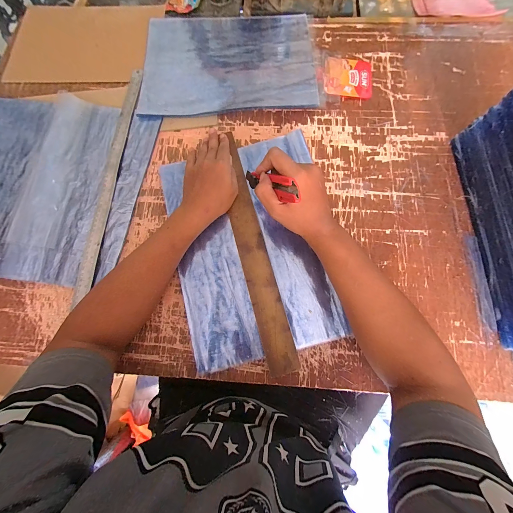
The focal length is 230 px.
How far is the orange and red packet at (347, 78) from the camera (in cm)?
47.9
